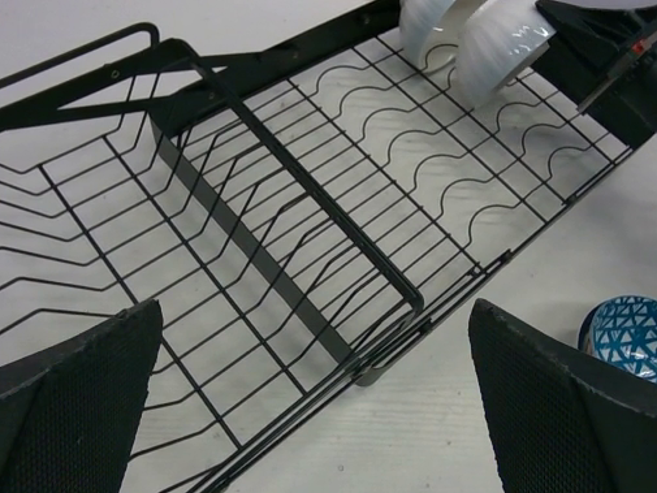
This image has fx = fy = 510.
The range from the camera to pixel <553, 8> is 0.423 m.
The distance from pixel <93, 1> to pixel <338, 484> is 0.557 m.
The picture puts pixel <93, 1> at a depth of 0.566 m.
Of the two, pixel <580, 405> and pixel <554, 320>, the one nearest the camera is pixel <580, 405>.
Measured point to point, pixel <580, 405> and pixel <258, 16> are 0.597 m apart.
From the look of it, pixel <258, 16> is 0.588 m from the camera.
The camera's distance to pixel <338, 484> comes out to 0.362 m.
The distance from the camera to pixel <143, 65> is 0.380 m.
